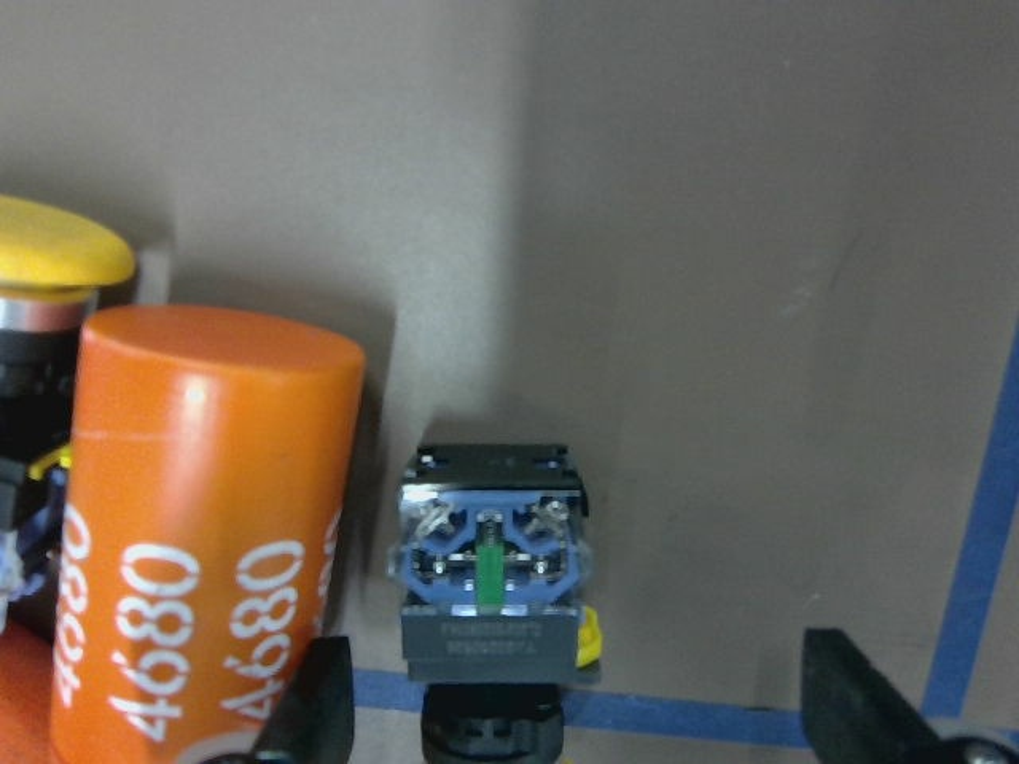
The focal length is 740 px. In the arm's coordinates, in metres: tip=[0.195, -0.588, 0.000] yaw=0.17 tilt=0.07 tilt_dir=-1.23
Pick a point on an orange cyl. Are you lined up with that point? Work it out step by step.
Orange cyl: at (214, 413)
Spot straight below the gripper: (571, 649)
Error right in the picture ≈ -0.056 m
Error up in the picture ≈ 0.062 m
Picture right, in the arm's axes = (cos(yaw), sin(yaw)) = (cos(0.17), sin(0.17)) = (0.986, 0.169)
Picture up, in the arm's axes = (-sin(yaw), cos(yaw)) = (-0.169, 0.986)
Move = error right · picture right + error up · picture up = -0.056 · (0.986, 0.169) + 0.062 · (-0.169, 0.986) = (-0.066, 0.052) m
Target = tip + move = (0.195, -0.588) + (-0.066, 0.052) = (0.129, -0.536) m
Distance to move = √((-0.066)² + 0.052²) = 0.084 m
Lined up (within 0.02 m)? 0.084 ≥ 0.02, so no
